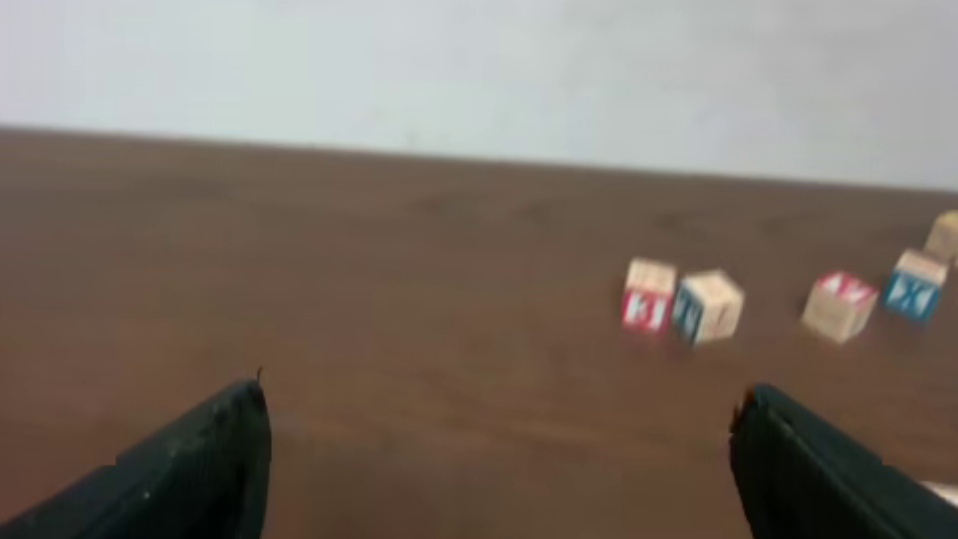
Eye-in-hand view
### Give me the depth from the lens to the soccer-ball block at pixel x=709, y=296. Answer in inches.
Seen from the camera, the soccer-ball block at pixel x=709, y=296 lies at a depth of 15.7 in.

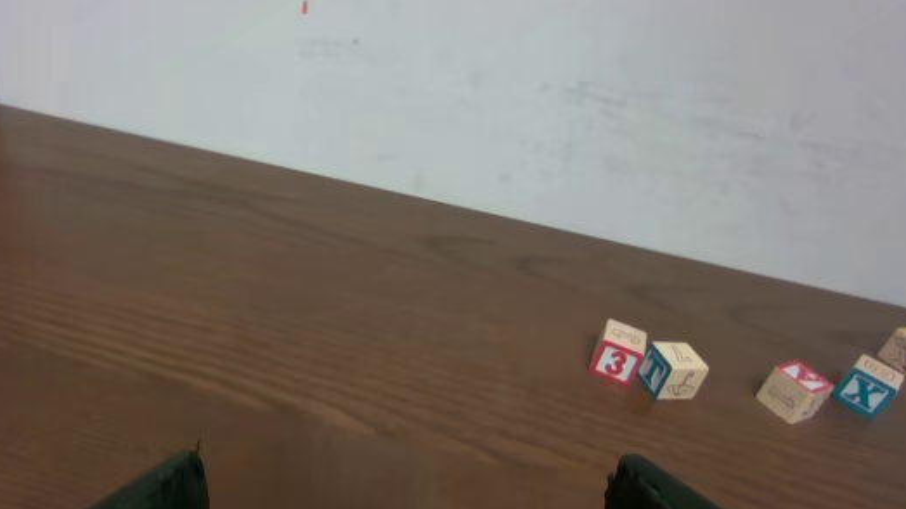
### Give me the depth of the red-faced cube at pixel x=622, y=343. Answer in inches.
Seen from the camera, the red-faced cube at pixel x=622, y=343 lies at a depth of 15.4 in.

